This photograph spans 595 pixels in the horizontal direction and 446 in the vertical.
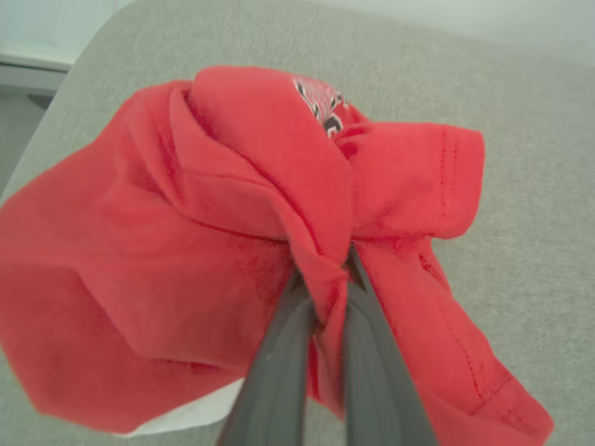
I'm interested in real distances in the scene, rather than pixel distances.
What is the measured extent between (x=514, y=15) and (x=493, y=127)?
25.9cm

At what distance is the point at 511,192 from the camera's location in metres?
0.172

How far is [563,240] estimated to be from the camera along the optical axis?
16.2 centimetres

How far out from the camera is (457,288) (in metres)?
0.152

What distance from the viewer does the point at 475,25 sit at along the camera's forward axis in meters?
0.345

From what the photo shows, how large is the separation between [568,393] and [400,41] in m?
0.251

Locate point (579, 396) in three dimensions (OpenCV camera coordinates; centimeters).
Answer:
(14.0, 8.7, 13.6)

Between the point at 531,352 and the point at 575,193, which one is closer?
the point at 531,352

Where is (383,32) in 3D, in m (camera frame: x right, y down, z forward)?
(0.067, -0.151, 0.230)

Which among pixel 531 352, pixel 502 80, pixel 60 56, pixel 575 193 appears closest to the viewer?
pixel 531 352

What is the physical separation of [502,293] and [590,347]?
0.054 metres

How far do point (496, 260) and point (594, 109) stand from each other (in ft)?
0.555

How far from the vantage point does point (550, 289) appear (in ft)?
0.499

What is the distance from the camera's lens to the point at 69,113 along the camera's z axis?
0.664 ft

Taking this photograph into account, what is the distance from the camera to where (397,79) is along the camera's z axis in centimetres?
20.5

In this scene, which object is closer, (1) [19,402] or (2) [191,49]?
(1) [19,402]

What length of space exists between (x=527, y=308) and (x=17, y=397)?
0.829 feet

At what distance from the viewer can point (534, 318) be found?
14.7cm

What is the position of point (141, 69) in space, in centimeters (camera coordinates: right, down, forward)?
(-10.7, -10.6, 21.2)

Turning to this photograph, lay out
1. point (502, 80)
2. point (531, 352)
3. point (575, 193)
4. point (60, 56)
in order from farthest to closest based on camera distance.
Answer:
1. point (60, 56)
2. point (502, 80)
3. point (575, 193)
4. point (531, 352)

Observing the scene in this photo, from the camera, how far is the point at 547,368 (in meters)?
0.140

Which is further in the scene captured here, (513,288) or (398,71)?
(398,71)

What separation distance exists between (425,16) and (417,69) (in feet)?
0.690
